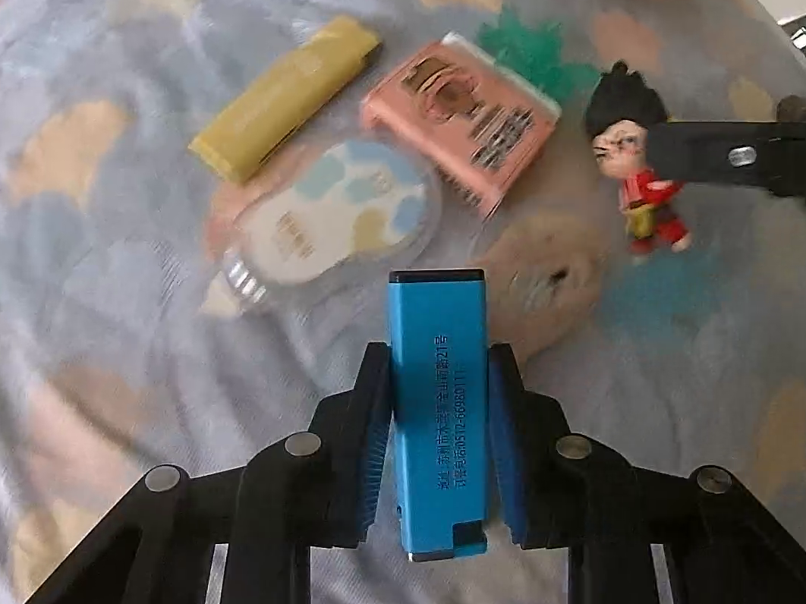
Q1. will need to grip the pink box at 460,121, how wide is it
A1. 2.1 in

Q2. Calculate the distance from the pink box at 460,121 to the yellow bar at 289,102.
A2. Somewhere around 2.3 in.

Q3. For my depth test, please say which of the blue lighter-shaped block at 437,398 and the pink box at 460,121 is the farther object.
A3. The pink box is the farther one.

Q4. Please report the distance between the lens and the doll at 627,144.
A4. 5.5 in from the camera.

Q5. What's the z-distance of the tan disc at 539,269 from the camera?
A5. 5.7 in or so.

